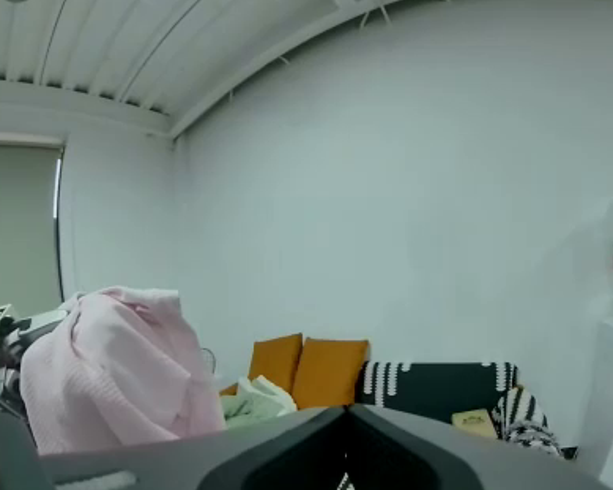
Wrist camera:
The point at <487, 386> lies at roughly 87 cm from the camera.
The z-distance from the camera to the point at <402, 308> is 127 cm.
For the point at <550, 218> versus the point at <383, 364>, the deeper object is the point at <383, 364>.
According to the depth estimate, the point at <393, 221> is 134 cm from the camera.
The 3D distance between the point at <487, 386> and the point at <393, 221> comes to 108 cm.
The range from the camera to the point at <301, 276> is 168 cm.
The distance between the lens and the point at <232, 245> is 212 cm.
